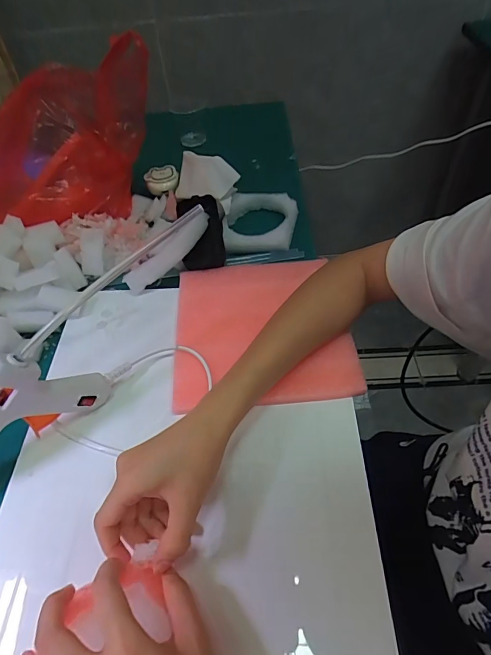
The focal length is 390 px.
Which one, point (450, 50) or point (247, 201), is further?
point (450, 50)

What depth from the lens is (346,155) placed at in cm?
116.3

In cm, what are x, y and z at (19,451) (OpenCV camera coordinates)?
(-20.3, 11.1, 35.4)

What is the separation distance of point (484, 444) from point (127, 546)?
10.88 inches

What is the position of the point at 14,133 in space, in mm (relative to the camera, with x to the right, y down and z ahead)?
(-260, -219, 446)

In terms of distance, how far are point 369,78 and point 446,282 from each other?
102.3cm

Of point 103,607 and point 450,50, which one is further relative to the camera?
point 450,50

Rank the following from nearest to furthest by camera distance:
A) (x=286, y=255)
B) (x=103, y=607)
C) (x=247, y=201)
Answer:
1. (x=103, y=607)
2. (x=286, y=255)
3. (x=247, y=201)

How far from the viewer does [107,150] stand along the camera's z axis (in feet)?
1.61

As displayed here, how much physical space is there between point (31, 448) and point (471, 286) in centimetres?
38.0

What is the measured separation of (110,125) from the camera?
0.48 m

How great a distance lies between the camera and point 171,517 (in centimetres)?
25.2

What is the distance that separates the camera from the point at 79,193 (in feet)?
1.56

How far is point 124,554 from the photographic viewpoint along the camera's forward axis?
0.881 feet

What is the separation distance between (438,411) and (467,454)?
3.034 ft

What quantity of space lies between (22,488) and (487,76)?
1341mm

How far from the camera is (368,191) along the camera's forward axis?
4.109 feet

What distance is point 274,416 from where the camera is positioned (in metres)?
0.35

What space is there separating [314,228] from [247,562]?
1.18m

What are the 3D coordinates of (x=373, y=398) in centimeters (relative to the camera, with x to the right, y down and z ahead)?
(38.6, 21.6, 119.2)

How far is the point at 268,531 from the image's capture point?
0.31 meters

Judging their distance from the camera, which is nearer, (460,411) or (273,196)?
(273,196)

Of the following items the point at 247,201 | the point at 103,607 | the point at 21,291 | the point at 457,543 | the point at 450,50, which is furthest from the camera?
the point at 450,50
